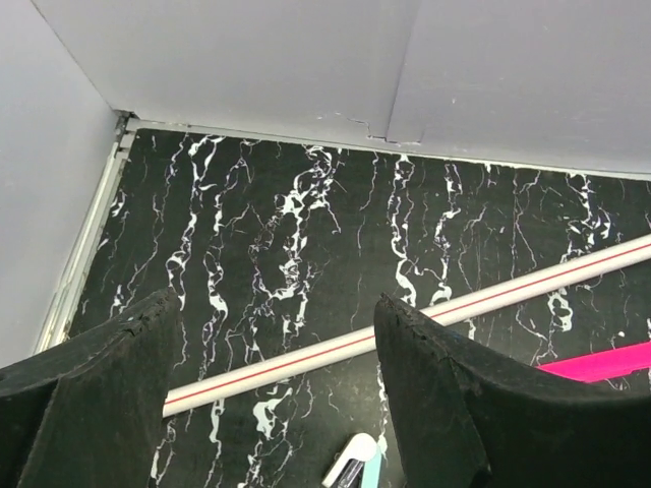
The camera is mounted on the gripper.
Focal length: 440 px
<question>Okay, point 124,464 versus point 563,123: which one's closer to the camera?
A) point 124,464
B) point 563,123</question>
<answer>A)</answer>
<question>Depth of point 587,294 from the viewer?
A) 51.7 cm
B) 28.8 cm</question>
<answer>A)</answer>
<question>How far away from the viewer does point 323,337 sit?
A) 26.3 cm
B) 50.0 cm</question>
<answer>B)</answer>
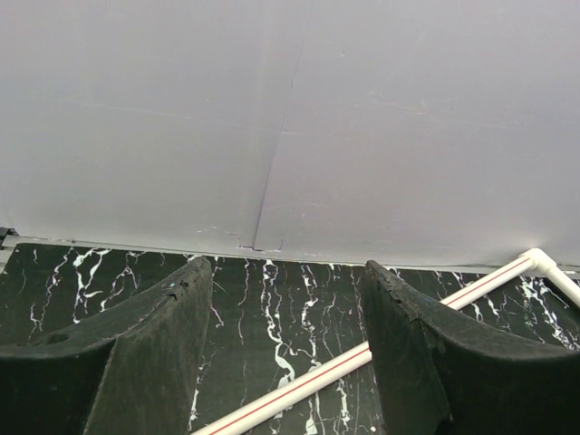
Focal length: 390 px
<question>Okay, point 155,310 versus point 141,246: which one's closer to the camera?
A) point 141,246
B) point 155,310</question>
<answer>B)</answer>
<question>Depth of point 352,102 from the viewer?
A) 23.1 cm
B) 46.1 cm</question>
<answer>B)</answer>
<question>How far away from the viewer does point 339,223 sit?
A) 13.0 cm
B) 61.2 cm
C) 28.2 cm</question>
<answer>B)</answer>
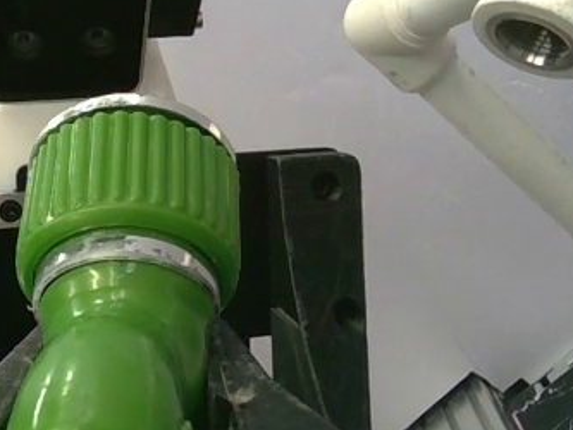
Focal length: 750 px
<question>Okay, point 202,162 versus point 492,221: which one's closer to the camera?
A) point 492,221
B) point 202,162</question>
<answer>B)</answer>
<question>Depth of point 536,165 from the viewer?
A) 76.3 cm
B) 37.8 cm</question>
<answer>B)</answer>
<question>How far away from the viewer does point 31,427 sit?
A) 12.9 cm
B) 7.9 cm
C) 4.8 cm</question>
<answer>B)</answer>
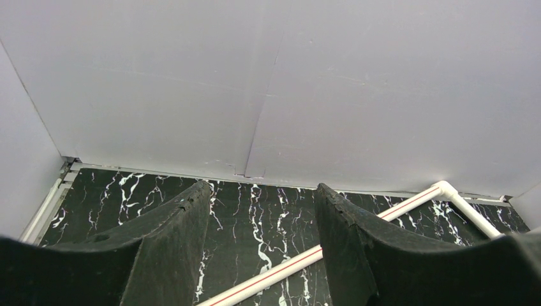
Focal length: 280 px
<question>Okay, point 334,46 versus point 530,225: which one's closer to the camera?
A) point 334,46
B) point 530,225</question>
<answer>A)</answer>
<question>Depth of point 416,104 from the viewer?
A) 52.3 cm
B) 29.1 cm
C) 9.1 cm
D) 16.2 cm</question>
<answer>A)</answer>
<question>How far away from the viewer does point 138,128 sit?
A) 53.2 cm
B) 26.4 cm</question>
<answer>A)</answer>
